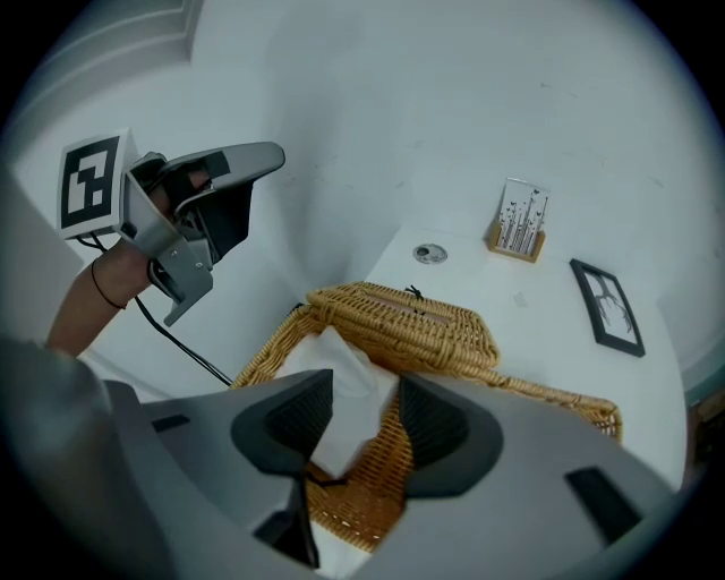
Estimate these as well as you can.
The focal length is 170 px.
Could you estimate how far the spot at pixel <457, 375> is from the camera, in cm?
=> Around 9.5 cm.
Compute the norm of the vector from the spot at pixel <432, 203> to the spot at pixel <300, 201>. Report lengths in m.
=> Around 0.380 m.
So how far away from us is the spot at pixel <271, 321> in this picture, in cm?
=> Around 93.6 cm.
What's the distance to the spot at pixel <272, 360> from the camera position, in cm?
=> Around 13.0 cm.
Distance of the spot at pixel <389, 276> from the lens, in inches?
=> Around 11.2 in.
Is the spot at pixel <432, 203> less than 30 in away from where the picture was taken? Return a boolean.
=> True
